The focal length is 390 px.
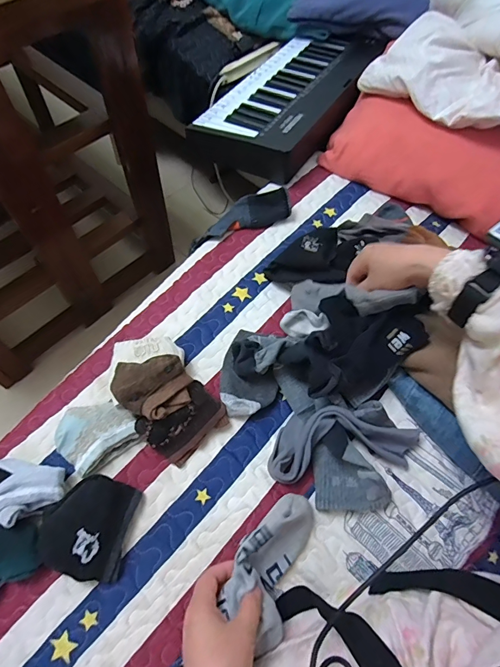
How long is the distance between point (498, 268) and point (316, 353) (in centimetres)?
19.5

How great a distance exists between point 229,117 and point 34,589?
0.754 meters

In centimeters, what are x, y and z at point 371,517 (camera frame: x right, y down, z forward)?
(14.5, 22.0, 46.6)

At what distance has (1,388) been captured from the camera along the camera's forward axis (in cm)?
94.9

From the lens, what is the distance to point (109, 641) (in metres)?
0.400

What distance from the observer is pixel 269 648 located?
38.0 cm

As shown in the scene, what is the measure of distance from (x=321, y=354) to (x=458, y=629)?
280 mm

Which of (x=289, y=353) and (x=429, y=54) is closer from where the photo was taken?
(x=289, y=353)

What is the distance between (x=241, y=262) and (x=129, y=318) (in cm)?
18.8

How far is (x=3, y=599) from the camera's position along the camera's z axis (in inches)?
15.94

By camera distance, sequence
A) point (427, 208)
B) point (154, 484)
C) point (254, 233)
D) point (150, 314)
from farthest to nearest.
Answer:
point (427, 208)
point (254, 233)
point (150, 314)
point (154, 484)

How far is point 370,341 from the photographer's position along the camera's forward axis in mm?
466

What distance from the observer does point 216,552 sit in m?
0.442

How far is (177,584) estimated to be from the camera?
42.6 cm

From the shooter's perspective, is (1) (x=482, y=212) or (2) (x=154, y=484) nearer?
(2) (x=154, y=484)

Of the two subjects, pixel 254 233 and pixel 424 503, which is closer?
pixel 424 503

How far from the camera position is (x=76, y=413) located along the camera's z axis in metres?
0.451

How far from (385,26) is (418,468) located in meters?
0.906

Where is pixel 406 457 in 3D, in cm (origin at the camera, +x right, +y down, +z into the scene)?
(19.6, 15.6, 48.9)

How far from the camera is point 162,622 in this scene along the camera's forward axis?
1.349 feet

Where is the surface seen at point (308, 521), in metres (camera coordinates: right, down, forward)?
(0.068, 0.219, 0.454)

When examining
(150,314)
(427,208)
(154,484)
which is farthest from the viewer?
(427,208)

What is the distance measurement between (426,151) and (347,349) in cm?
43.1
